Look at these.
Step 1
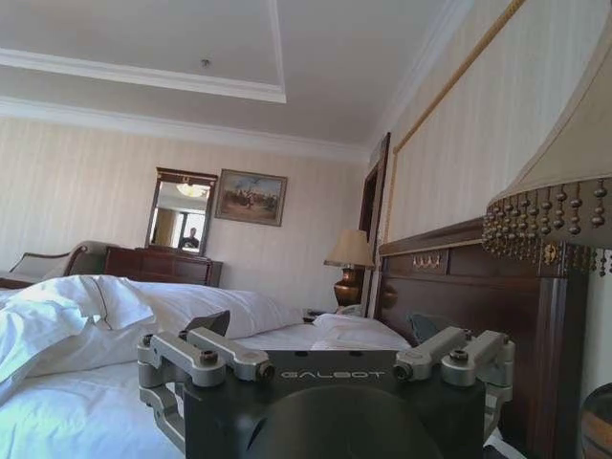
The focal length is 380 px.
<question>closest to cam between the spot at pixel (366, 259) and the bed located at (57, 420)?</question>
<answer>bed located at (57, 420)</answer>
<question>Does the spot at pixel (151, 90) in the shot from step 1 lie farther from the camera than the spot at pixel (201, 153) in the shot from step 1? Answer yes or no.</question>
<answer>No</answer>
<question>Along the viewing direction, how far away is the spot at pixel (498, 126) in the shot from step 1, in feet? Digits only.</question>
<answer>4.2</answer>
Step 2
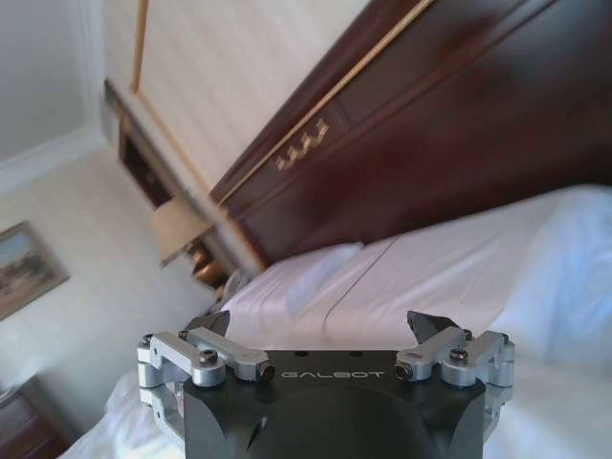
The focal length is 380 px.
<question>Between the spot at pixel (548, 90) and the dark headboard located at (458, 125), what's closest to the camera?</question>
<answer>spot at pixel (548, 90)</answer>
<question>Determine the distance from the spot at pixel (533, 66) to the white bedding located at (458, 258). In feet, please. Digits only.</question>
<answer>1.2</answer>
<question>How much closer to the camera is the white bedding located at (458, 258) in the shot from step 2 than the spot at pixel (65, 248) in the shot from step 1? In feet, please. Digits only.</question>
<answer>12.2</answer>
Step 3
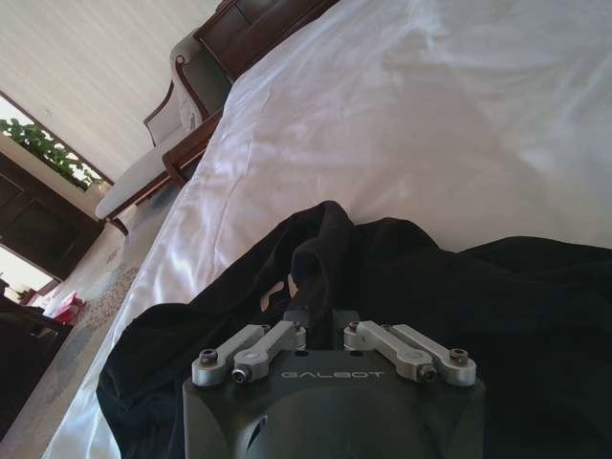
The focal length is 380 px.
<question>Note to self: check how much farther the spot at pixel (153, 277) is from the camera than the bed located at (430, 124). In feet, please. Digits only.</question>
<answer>0.8</answer>
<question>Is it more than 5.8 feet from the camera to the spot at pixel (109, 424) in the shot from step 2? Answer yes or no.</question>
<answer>No</answer>
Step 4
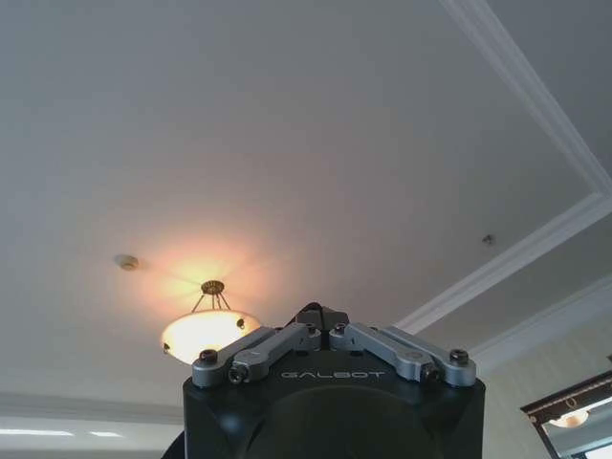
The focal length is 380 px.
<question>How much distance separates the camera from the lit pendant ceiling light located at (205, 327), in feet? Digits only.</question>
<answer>6.4</answer>
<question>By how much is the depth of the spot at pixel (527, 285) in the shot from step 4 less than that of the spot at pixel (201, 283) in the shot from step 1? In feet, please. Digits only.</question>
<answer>3.6</answer>
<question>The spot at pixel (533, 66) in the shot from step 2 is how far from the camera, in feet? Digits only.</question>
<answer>2.2</answer>
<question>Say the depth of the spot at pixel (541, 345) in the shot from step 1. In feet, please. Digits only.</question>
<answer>2.7</answer>
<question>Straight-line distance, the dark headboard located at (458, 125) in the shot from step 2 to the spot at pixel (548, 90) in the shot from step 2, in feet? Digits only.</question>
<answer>0.6</answer>
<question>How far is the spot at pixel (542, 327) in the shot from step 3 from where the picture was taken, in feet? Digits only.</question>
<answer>0.6</answer>
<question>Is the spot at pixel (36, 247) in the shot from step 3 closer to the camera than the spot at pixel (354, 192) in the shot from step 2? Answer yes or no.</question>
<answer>No</answer>
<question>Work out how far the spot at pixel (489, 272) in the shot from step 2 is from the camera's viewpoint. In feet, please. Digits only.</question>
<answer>1.9</answer>
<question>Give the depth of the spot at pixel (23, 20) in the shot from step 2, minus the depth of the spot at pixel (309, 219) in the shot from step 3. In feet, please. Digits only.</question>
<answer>5.3</answer>
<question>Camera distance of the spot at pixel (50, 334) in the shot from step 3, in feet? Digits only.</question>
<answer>9.6</answer>
